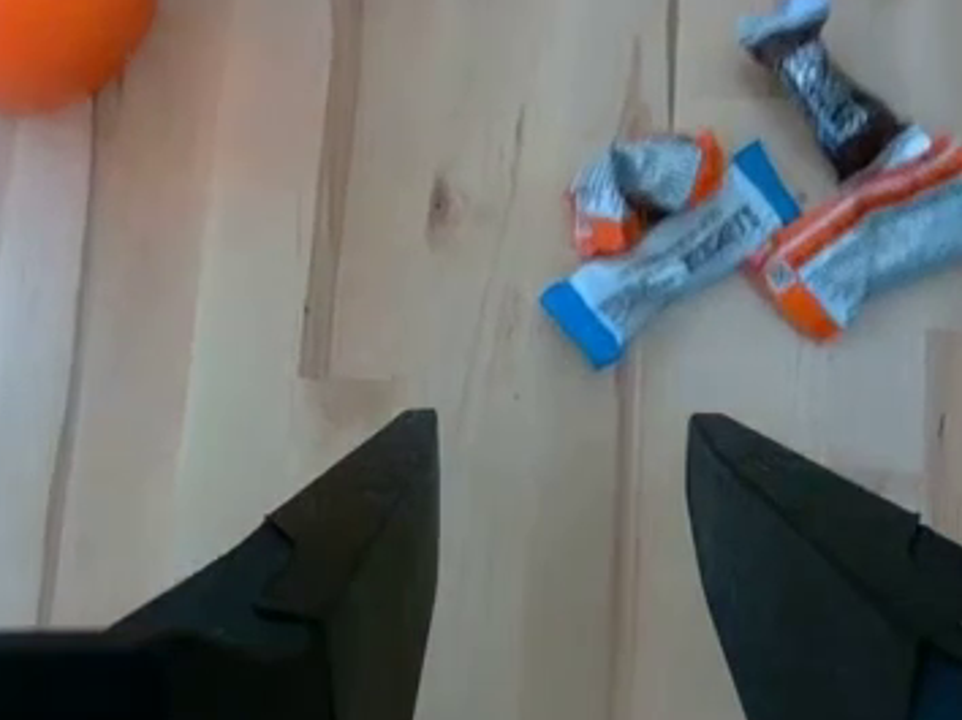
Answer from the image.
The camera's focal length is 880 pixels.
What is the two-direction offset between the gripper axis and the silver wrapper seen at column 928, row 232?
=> The sideways and vertical offset from the gripper's axis to the silver wrapper seen at column 928, row 232 is 134 millimeters right and 23 millimeters down.
